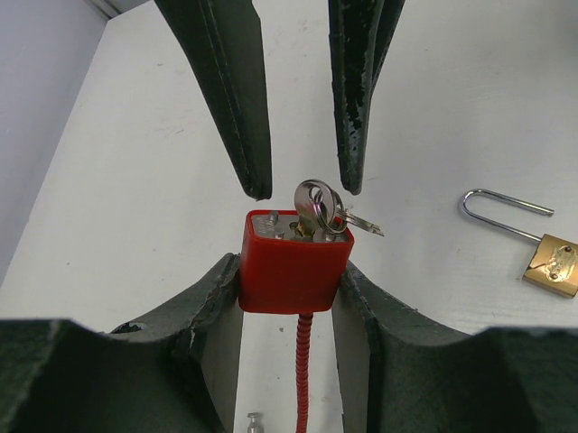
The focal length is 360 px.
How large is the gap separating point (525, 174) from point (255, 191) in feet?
0.724

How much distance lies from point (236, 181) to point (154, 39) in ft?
1.125

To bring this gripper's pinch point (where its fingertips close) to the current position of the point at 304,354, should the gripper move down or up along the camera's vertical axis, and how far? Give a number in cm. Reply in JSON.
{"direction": "down", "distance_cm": 3.7}

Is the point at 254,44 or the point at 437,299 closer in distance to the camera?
the point at 254,44

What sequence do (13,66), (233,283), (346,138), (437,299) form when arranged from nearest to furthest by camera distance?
(346,138), (233,283), (437,299), (13,66)

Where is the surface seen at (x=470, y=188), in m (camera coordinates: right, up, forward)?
(0.128, 0.023, 0.250)

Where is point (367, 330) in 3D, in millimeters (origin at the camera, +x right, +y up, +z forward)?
(16, -23, 73)

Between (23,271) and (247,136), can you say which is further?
(23,271)

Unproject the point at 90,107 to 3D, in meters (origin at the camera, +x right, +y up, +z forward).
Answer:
(-0.321, 0.181, 0.566)

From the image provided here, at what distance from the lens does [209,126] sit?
0.408 m

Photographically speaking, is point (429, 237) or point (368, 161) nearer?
point (429, 237)

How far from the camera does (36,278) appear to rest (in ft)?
1.543

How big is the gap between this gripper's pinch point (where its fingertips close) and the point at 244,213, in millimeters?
196

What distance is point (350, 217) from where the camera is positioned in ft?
0.368

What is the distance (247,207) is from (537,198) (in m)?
0.230

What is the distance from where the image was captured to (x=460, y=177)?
0.256 meters

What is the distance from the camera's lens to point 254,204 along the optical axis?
33.7cm

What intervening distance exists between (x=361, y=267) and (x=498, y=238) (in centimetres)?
9.3

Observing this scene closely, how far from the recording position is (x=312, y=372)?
0.845 ft

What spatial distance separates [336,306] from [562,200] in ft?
0.630

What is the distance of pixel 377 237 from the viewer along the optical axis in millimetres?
270

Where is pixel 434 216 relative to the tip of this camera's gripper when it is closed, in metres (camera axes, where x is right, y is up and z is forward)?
(0.105, 0.020, 0.106)

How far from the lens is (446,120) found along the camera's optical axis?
27.6cm

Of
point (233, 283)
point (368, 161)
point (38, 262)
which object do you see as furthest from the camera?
point (38, 262)

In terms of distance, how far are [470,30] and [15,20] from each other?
66.3cm

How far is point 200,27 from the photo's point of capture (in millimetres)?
73

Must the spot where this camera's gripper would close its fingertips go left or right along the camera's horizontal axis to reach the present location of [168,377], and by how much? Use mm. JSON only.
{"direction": "left", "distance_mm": 19}
